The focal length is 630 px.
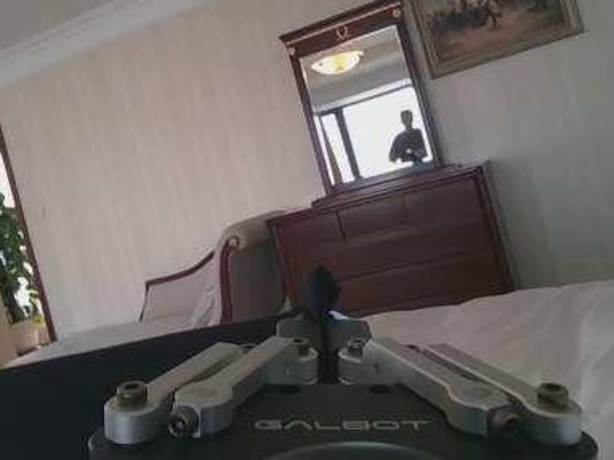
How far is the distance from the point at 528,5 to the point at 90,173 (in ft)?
9.69

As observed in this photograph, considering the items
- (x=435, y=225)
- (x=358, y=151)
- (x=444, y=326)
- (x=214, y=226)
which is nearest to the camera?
(x=444, y=326)

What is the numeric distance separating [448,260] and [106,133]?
2451 mm

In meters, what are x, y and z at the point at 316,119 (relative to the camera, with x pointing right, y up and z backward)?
(0.056, 0.643, -3.624)

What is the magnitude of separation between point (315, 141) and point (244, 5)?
952mm

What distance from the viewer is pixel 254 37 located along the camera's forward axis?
372.1 cm

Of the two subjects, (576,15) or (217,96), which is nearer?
(576,15)

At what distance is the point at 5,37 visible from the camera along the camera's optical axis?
3986 mm

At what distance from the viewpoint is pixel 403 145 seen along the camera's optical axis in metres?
3.51

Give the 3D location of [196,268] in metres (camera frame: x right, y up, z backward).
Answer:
(-0.702, -0.242, -3.996)

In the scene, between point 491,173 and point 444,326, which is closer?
point 444,326

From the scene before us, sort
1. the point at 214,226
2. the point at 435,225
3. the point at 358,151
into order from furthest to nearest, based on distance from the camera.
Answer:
the point at 214,226 → the point at 358,151 → the point at 435,225

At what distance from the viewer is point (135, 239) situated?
4237mm

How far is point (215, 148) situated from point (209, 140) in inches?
2.62

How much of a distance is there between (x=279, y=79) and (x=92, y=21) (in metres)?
1.37

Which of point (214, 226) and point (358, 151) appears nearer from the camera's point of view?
point (358, 151)

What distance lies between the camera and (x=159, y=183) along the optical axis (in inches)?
161.76

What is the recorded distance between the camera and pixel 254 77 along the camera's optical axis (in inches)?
148.19

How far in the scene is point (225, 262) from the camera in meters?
3.18

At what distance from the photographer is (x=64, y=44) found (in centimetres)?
415.5

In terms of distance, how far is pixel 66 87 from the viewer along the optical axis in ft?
13.89

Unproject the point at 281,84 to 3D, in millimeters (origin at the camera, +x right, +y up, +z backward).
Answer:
(-153, 874, -3714)

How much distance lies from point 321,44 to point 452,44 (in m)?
0.73
